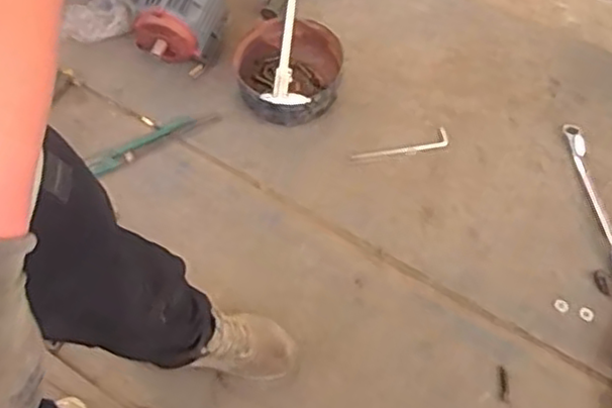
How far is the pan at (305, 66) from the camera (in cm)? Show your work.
Edges: (233, 62), (343, 62)
Physical span ~ 25.7 cm
Apparent span = 343 - 233 = 110 px
Focal length ~ 690 px
Depth = focal length * physical span / apparent span = 690 * 25.7 / 110 = 161.2 cm
